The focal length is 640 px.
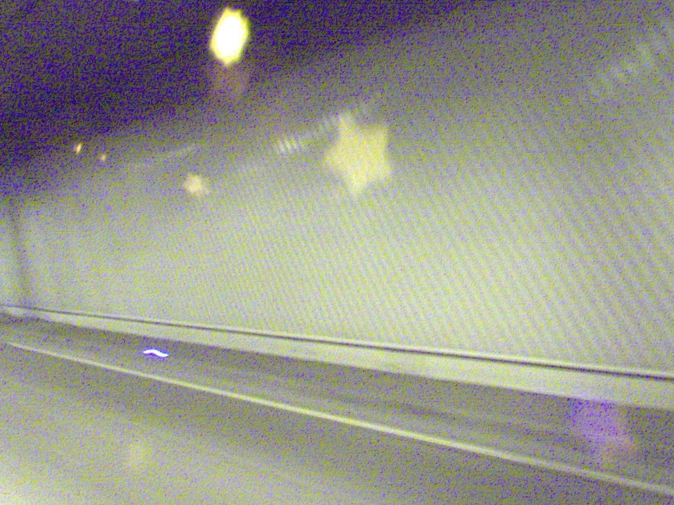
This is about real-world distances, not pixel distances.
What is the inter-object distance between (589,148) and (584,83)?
0.57 metres

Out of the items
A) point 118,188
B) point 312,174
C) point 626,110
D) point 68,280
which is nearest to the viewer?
point 626,110

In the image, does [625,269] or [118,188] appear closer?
[625,269]

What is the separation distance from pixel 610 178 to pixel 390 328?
3000mm

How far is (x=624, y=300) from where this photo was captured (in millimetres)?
5392

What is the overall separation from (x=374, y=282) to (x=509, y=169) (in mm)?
2189

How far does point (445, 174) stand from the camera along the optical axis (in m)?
6.76

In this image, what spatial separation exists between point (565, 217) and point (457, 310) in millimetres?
1543

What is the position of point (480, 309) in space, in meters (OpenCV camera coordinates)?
(1.48, 0.57, 6.50)

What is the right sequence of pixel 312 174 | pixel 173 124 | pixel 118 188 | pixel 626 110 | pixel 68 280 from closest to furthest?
1. pixel 626 110
2. pixel 312 174
3. pixel 173 124
4. pixel 118 188
5. pixel 68 280

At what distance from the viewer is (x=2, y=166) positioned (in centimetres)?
1774

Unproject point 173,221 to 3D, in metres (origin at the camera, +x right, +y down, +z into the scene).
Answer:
(-2.70, -0.50, 10.99)

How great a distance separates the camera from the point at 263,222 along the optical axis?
914 centimetres

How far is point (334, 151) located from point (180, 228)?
13.1 feet

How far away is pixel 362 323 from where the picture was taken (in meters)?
7.76

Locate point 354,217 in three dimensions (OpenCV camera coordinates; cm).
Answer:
(22, -41, 781)

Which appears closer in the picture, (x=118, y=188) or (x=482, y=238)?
(x=482, y=238)

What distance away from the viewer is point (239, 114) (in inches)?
373

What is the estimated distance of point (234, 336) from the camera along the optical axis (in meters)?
9.78

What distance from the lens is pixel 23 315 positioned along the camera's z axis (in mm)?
15377

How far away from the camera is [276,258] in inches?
352

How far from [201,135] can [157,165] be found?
1.44 meters

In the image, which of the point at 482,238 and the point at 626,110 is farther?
the point at 482,238
